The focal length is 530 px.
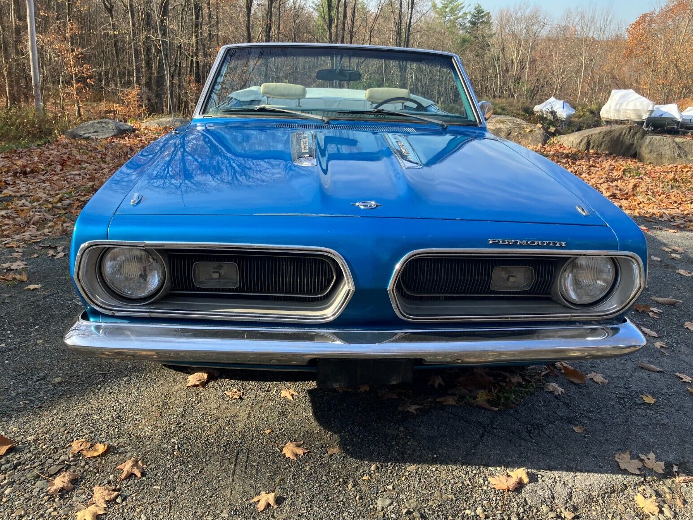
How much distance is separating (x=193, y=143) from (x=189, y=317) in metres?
1.05

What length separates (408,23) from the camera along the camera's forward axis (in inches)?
1201

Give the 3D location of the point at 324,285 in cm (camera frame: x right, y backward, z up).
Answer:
(-8, -184, -9)

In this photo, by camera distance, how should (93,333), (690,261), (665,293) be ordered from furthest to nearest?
(690,261)
(665,293)
(93,333)

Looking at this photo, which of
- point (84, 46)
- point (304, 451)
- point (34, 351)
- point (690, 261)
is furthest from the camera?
point (84, 46)

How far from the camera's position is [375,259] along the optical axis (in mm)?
1696

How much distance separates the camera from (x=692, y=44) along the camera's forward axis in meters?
21.8

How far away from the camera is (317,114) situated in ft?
10.0

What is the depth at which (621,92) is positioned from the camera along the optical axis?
82.1 ft

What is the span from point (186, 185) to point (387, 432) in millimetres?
1303

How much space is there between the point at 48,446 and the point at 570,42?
124 feet

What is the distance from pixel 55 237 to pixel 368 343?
13.7 feet

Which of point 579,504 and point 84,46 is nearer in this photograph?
point 579,504

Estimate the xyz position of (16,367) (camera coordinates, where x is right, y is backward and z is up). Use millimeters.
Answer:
(-1646, -2638, -538)

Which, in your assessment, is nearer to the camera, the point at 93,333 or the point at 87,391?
the point at 93,333

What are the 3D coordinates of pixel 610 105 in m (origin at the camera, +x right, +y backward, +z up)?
(12.19, -24.61, 7.12)

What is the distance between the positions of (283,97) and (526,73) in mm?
31865

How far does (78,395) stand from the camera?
2440 mm

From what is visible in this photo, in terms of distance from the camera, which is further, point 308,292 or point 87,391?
point 87,391

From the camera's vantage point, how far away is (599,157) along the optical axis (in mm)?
11124

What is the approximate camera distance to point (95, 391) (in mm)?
2481

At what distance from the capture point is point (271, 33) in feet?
74.6

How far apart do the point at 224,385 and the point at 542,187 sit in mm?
1704
